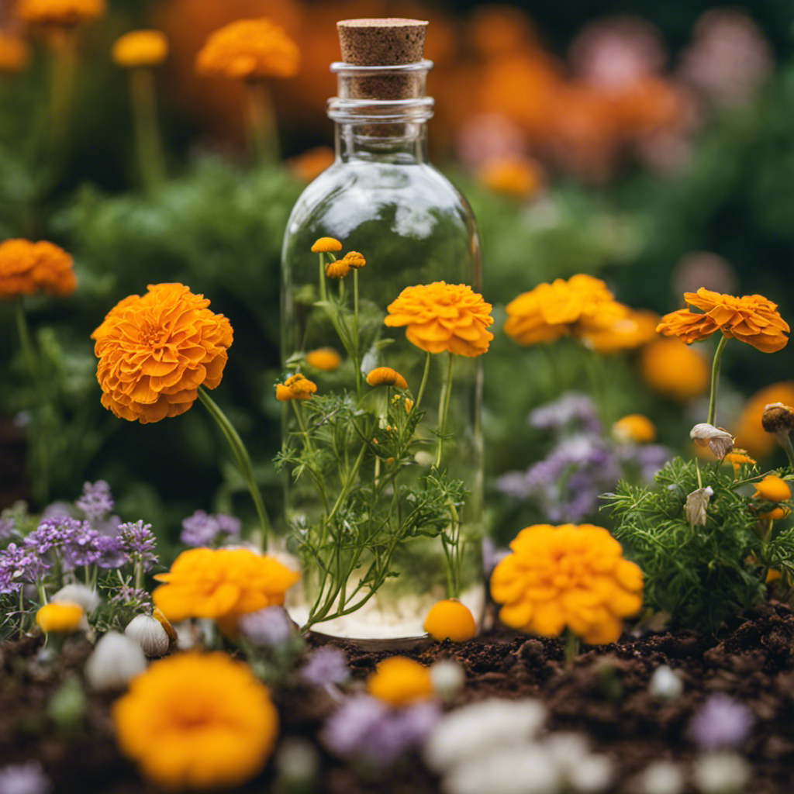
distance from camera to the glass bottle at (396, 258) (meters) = 0.48
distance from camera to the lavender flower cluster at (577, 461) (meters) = 0.53
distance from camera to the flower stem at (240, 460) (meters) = 0.45
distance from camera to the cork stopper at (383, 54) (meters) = 0.46
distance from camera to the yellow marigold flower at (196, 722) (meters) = 0.33
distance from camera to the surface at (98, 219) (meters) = 0.59
